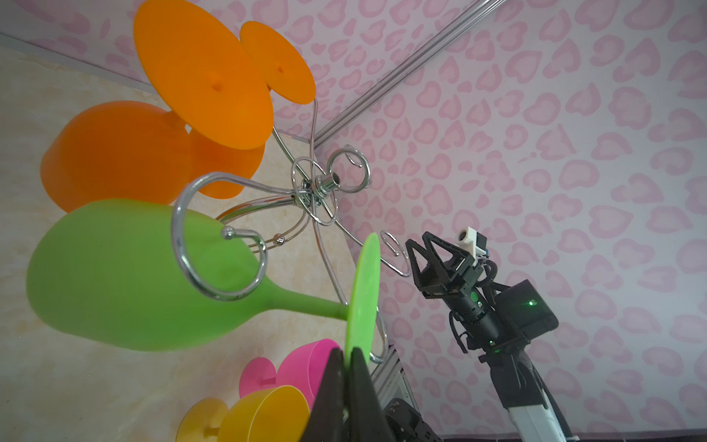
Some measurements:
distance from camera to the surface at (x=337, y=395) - 69 millimetres
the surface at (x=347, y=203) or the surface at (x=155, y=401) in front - the surface at (x=155, y=401)
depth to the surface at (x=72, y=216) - 109 millimetres
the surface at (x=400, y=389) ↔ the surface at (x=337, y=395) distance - 839 millimetres
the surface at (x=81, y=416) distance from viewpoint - 267 millimetres
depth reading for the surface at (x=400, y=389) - 761 millimetres
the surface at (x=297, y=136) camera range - 857 millimetres
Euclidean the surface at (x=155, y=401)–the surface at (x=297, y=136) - 734 millimetres
